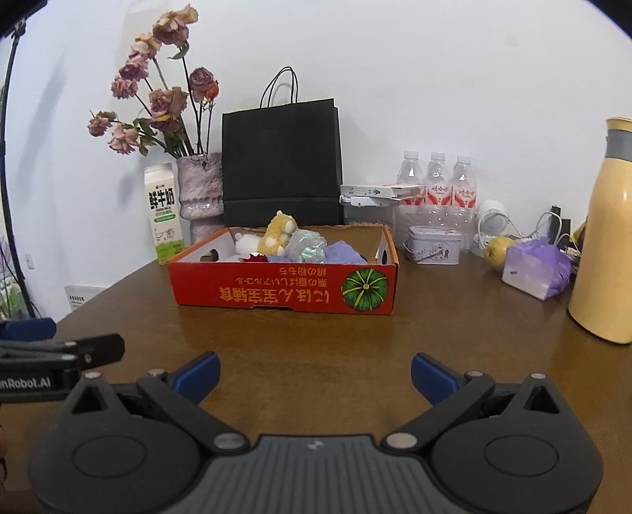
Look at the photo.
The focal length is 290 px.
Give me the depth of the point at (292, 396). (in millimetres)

246

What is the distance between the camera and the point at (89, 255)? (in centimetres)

86.9

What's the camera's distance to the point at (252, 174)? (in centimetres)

56.6

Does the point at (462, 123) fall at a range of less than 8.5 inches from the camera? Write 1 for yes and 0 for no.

0

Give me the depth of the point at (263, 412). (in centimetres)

22.8

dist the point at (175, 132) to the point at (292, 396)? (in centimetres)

57.0

